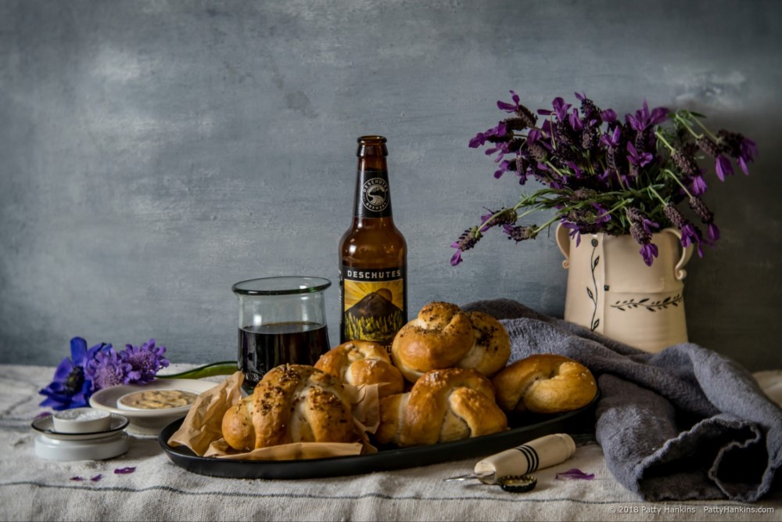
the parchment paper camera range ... 40.7 inches
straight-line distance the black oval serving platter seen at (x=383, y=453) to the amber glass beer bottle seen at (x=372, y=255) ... 10.1 inches
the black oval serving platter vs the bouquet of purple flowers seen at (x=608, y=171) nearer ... The black oval serving platter
